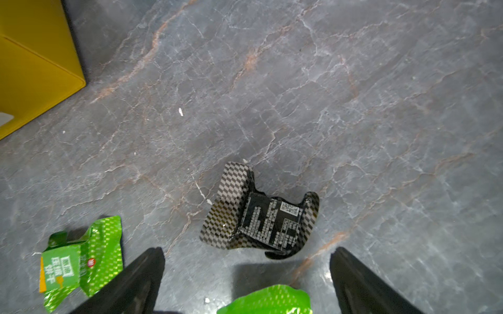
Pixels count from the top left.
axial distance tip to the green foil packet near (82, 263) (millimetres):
36
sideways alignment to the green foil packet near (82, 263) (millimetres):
147 left
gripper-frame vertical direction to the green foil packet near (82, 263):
down
